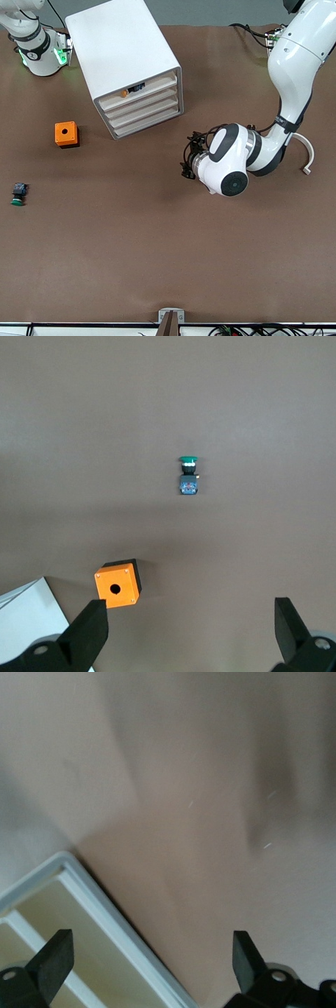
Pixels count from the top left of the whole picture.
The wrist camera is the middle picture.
**How far are the fingers' ends from the button at (187, 476)?**
43.7 cm

